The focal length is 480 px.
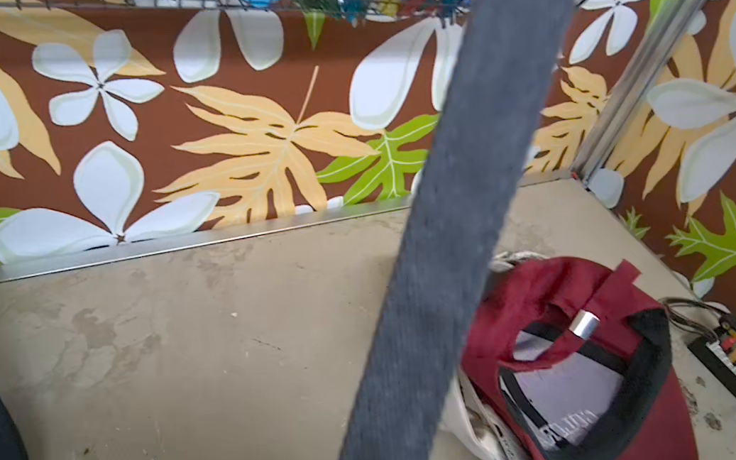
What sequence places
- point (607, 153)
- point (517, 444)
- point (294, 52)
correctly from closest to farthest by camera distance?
point (517, 444)
point (294, 52)
point (607, 153)

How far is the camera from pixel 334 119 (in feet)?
1.862

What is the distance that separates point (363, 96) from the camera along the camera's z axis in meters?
0.565

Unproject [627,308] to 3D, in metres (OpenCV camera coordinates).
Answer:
(0.218, 0.064, 0.406)

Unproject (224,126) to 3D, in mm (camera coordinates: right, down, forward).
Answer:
(-150, -98, 507)

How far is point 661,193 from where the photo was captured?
2.480 feet

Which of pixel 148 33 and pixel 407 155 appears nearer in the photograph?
pixel 148 33

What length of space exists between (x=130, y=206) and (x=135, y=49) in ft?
0.526

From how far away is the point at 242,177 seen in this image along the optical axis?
1.823 ft

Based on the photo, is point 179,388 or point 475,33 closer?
point 475,33

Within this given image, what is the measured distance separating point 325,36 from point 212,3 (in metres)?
0.224

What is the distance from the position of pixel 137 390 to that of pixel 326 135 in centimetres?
32.8

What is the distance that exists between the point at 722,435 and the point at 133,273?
2.095 ft

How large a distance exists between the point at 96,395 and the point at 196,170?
23.8 centimetres

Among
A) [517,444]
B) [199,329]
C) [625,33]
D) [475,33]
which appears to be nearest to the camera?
[475,33]

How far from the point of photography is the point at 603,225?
0.725 meters

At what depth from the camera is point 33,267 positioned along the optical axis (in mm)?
473

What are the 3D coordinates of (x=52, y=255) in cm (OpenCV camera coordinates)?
(-33.1, 2.7, 48.9)

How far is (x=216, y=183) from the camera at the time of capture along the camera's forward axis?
21.44 inches

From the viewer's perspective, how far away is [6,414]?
0.320 metres

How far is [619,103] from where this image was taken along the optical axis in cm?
77.7

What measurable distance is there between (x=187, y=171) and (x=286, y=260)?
0.453ft

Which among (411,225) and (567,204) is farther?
(567,204)
